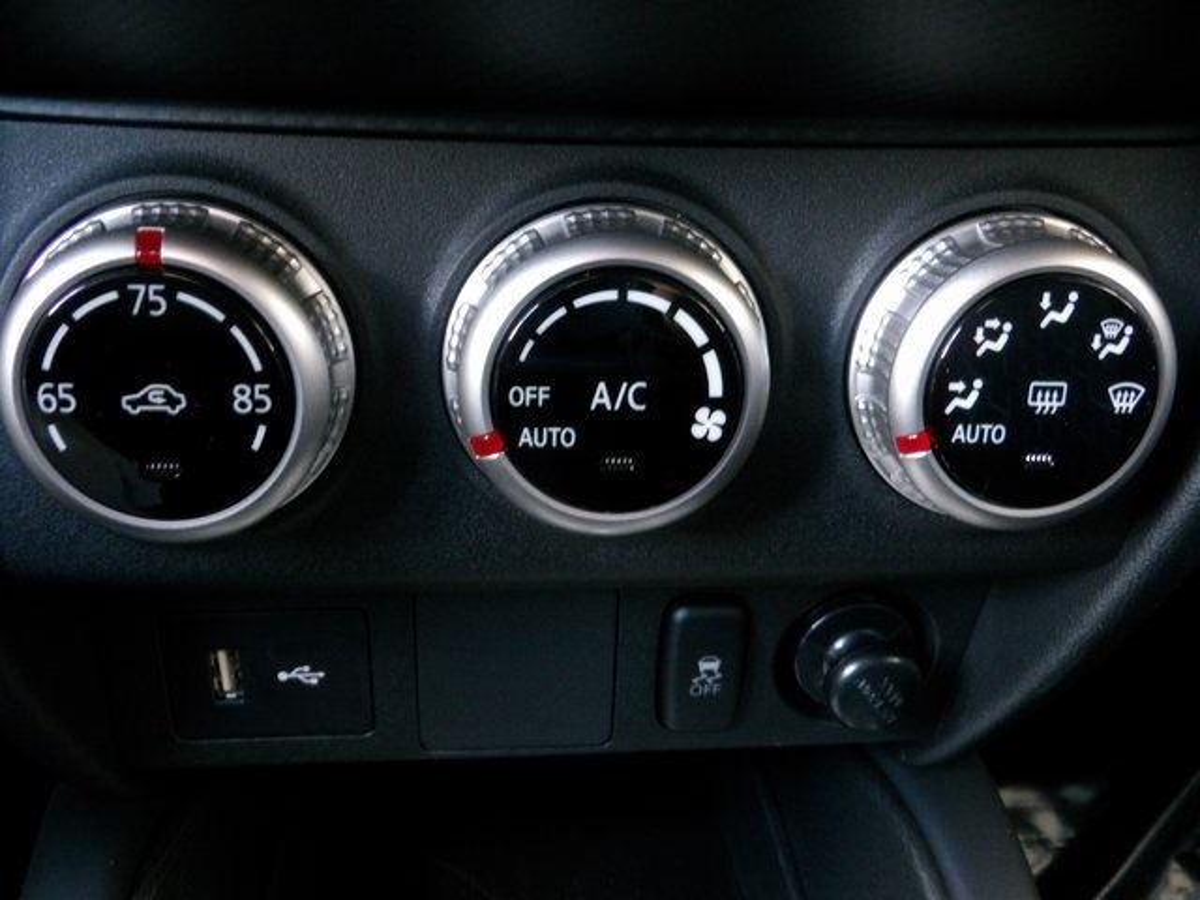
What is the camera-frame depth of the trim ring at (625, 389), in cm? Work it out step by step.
Edges: (440, 368), (771, 368)
True size across the view ≈ 5.8 cm
Apparent size = 771 − 440 = 331 px
Focal length ≈ 1180 px
Distance from the camera = focal length × true size / apparent size = 1180 × 5.8 / 331 = 20.7 cm
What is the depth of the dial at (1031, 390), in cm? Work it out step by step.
Edges: (847, 370), (1177, 370)
True size across the view ≈ 6.0 cm
Apparent size = 1177 − 847 = 330 px
Distance from the camera = focal length × true size / apparent size = 1180 × 6.0 / 330 = 21.5 cm
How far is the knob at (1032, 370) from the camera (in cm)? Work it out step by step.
Edges: (846, 370), (1178, 370)
True size across the view ≈ 6.0 cm
Apparent size = 1178 − 846 = 332 px
Distance from the camera = focal length × true size / apparent size = 1180 × 6.0 / 332 = 21.3 cm
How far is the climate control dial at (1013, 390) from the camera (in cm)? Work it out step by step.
Edges: (846, 369), (1177, 369)
True size across the view ≈ 6.0 cm
Apparent size = 1177 − 846 = 331 px
Distance from the camera = focal length × true size / apparent size = 1180 × 6.0 / 331 = 21.4 cm
